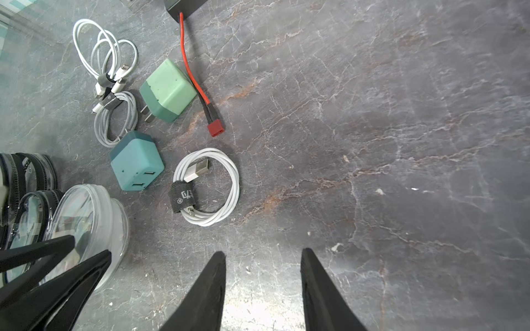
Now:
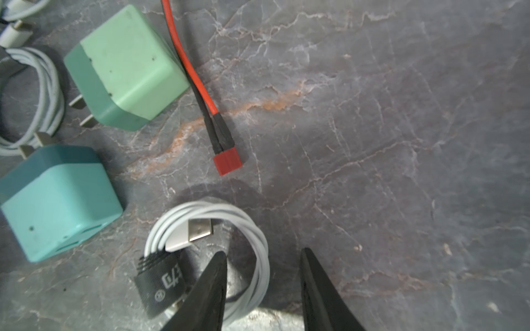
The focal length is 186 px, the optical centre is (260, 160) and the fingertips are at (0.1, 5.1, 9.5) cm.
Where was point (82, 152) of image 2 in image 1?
[146, 136]
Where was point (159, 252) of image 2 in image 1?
[181, 181]
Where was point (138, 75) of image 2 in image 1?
[170, 89]
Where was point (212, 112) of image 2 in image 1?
[206, 103]
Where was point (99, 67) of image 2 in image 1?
[153, 88]
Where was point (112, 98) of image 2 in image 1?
[159, 101]
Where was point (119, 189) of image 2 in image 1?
[162, 156]
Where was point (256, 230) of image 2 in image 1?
[229, 162]
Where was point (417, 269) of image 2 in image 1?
[328, 174]
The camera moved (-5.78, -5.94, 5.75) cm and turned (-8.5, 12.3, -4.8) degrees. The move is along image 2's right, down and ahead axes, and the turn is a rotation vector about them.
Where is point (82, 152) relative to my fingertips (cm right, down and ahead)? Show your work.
In image 1: (146, 136)
Lens distortion: small
Without the rotation = (146, 136) rotated by (8.5, -12.3, 4.8) degrees = (80, 86)
Disparity in y = 86 - 152 = -66 px
Pixels from centre = 86 - 160 = -74 px
Depth = (focal length * move down - pixels from centre * move ahead) / disparity = (186 * (-5.94) - (-74) * 5.75) / (-66) = (-1104.84 - (-425.5)) / (-66) = -679.34 / (-66) = 10.3 cm
Right of the camera = (x - centre x) * depth / focal length = (82 - 260) * 10.3 / 186 = -9.9 cm
Down from the camera = (y - centre y) * depth / focal length = (152 - 160) * 10.3 / 186 = -0.4 cm
Offset = (right, down, depth) - fingertips = (-9.9, -0.4, 10.3) - (0.1, 5.1, 9.5) = (-10.0, -5.5, 0.8) cm
Between the fingers? no
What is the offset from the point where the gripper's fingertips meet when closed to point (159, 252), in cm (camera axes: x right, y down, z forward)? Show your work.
In image 1: (181, 181)
Lens distortion: small
Without the rotation = (181, 181) rotated by (8.5, -12.3, 4.8) degrees = (128, 145)
Disparity in y = 145 - 252 = -107 px
Pixels from centre = 145 - 160 = -15 px
Depth = (focal length * move down - pixels from centre * move ahead) / disparity = (186 * (-5.94) - (-15) * 5.75) / (-107) = (-1104.84 - (-86.25)) / (-107) = -1018.59 / (-107) = 9.5 cm
Right of the camera ≈ -5.1 cm
Down from the camera ≈ 4.4 cm
Offset = (right, down, depth) - fingertips = (-5.1, 4.4, 9.5) - (0.1, 5.1, 9.5) = (-5.2, -0.7, 0.0) cm
Between the fingers? no
